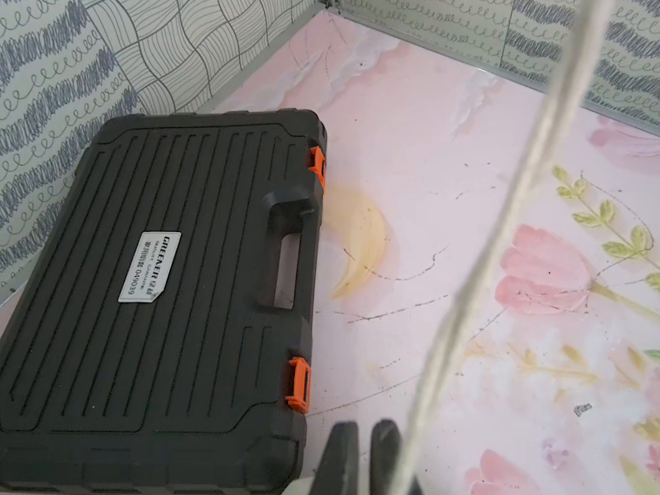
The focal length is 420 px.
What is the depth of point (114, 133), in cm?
49.7
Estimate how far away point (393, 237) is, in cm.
49.1
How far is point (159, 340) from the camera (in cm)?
36.2
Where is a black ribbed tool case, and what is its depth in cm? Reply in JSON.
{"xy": [142, 390], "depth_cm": 34.0}
